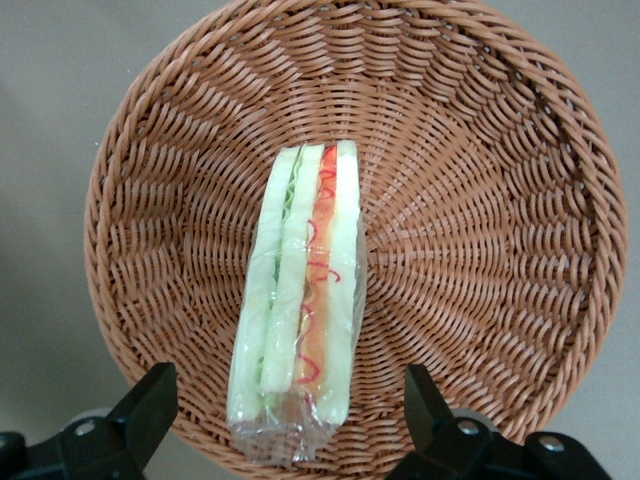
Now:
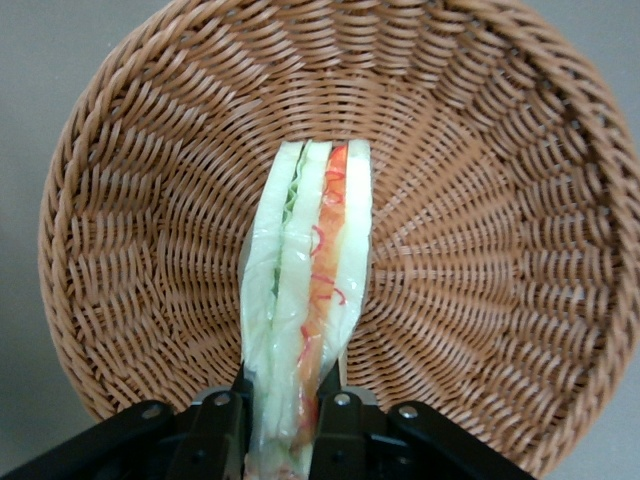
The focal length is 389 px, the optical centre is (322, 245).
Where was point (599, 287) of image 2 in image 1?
[581, 255]
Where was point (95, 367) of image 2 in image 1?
[139, 354]
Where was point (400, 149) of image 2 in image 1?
[393, 143]
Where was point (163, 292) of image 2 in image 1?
[191, 286]
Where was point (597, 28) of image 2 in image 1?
[568, 17]
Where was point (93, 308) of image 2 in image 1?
[133, 303]
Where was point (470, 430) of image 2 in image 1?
[474, 393]
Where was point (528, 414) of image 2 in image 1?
[525, 374]
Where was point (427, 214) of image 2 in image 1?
[422, 200]
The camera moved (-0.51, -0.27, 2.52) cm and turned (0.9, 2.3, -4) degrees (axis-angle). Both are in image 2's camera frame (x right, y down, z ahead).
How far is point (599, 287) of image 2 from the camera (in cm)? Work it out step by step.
In image 1: (581, 255)
Lens distortion: small
Without the rotation = (581, 255) rotated by (-0.9, -2.3, 4) degrees = (558, 278)
Disparity in x = 558 - 599 = -41 px
Pixels from centre = 558 - 322 = 236 px
Depth = (focal length · move right - pixels from centre · move ahead) / disparity = (389 · (-0.51) - 236 · 2.52) / (-41) = (-198.39 - 594.72) / (-41) = -793.11 / (-41) = 19.3 cm
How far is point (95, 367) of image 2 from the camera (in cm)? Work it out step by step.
In image 1: (139, 354)
Lens distortion: small
Without the rotation = (139, 354) rotated by (-0.9, -2.3, 4) degrees = (111, 349)
Disparity in y = 349 - 367 = -18 px
Pixels from centre = 349 - 245 = 104 px
Depth = (focal length · move down - pixels from centre · move ahead) / disparity = (389 · (-0.27) - 104 · 2.52) / (-18) = (-105.03 - 262.08) / (-18) = -367.11 / (-18) = 20.4 cm
